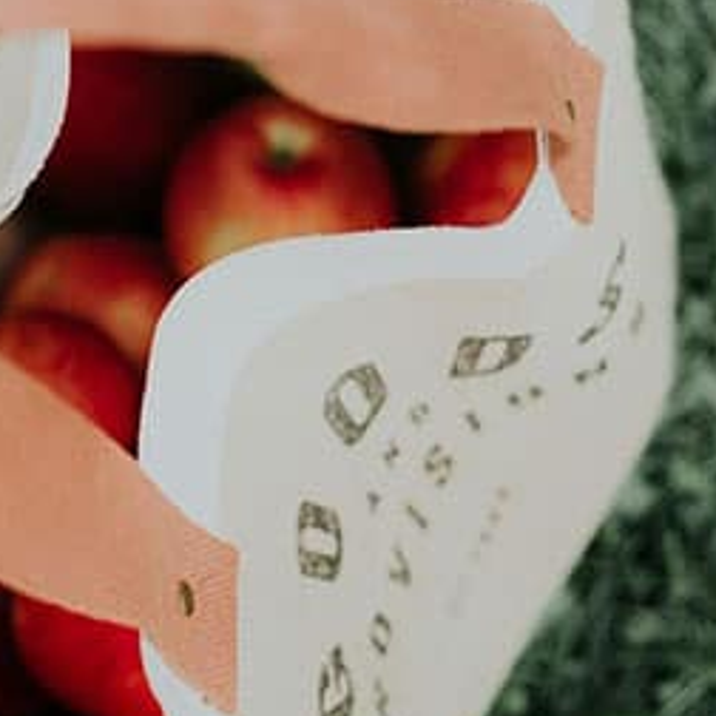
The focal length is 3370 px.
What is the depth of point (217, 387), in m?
0.93
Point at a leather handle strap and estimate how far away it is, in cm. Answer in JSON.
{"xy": [146, 4], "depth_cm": 77.0}
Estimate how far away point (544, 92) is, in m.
0.94
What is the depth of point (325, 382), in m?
0.95
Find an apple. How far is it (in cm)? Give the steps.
Position in the image: (271, 183)
Endpoints: (166, 205), (382, 157)
Span in pixels = √((382 − 166)² + (205 − 157)²) = 221 px
True span ≈ 7.4 cm
Depth = focal length × true span ÷ span in pixels = 3370 × 7.4 ÷ 221 = 112.8 cm
